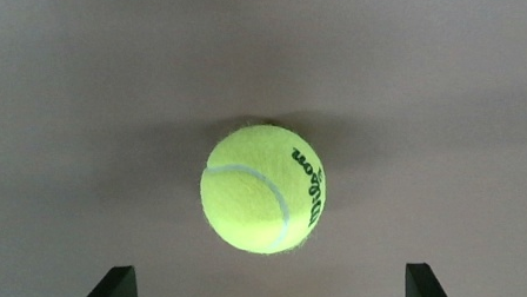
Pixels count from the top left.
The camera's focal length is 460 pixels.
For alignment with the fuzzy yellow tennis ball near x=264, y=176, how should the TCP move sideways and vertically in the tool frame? Left: 7 mm and up: 19 mm.
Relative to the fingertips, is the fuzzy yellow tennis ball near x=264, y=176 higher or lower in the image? Higher.
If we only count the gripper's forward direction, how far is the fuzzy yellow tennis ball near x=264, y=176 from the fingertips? 63 mm.
